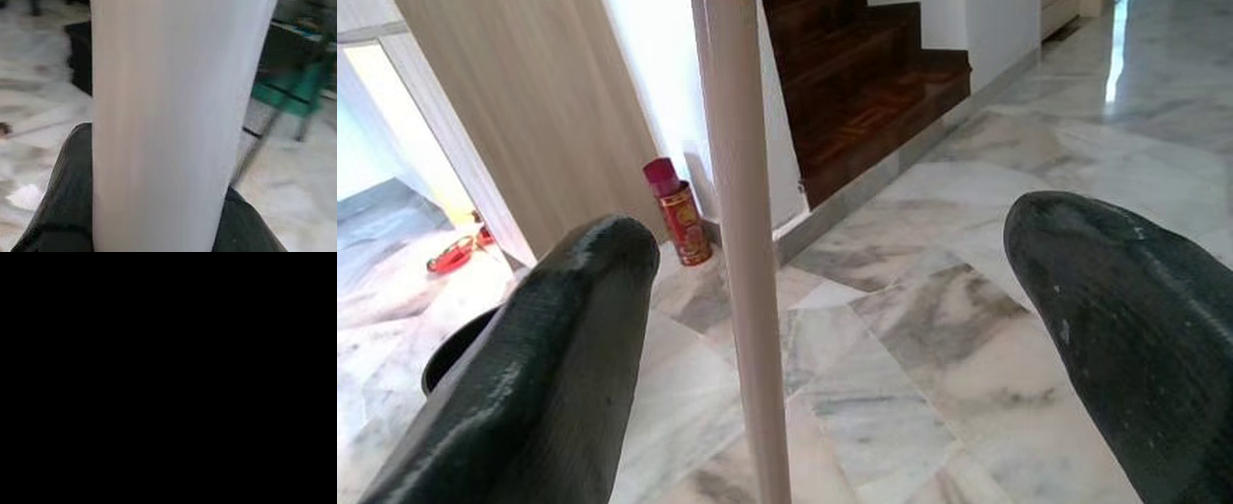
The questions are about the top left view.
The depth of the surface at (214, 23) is 7.7 cm.
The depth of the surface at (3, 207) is 115.9 cm.
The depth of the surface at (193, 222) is 6.2 cm.
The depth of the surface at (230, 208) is 7.5 cm.
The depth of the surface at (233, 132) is 6.7 cm.
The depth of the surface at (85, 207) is 6.8 cm.
